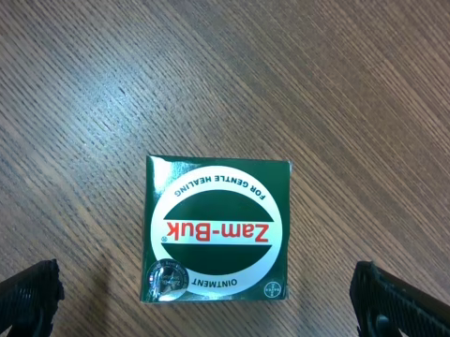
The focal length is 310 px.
Jaw opening for the small green box?
0.063 metres
i need the depth for the small green box
0.131 metres
